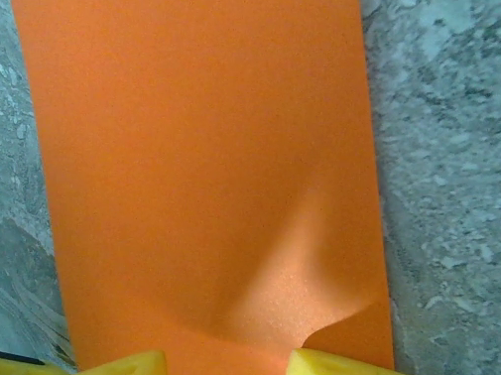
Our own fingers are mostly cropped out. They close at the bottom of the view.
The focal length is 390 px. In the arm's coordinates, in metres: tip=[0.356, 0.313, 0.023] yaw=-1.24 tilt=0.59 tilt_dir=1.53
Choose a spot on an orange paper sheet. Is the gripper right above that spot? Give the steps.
Orange paper sheet: pixel (202, 107)
Spot straight below the gripper: (246, 353)
Offset right in the picture ≈ -0.010 m
Offset up in the picture ≈ 0.060 m
Picture right, in the arm's axes = (cos(yaw), sin(yaw)) = (cos(-1.24), sin(-1.24)) = (0.325, -0.946)
Picture up, in the arm's axes = (-sin(yaw), cos(yaw)) = (0.946, 0.325)
Move = offset right × picture right + offset up × picture up = -0.010 × (0.325, -0.946) + 0.060 × (0.946, 0.325) = (0.054, 0.029) m
New position = tip + move = (0.356, 0.313) + (0.054, 0.029) = (0.410, 0.342) m
Distance to move = √(0.054² + 0.029²) = 0.061 m
Lined up (within 0.02 m)? 0.061 ≥ 0.02, so no
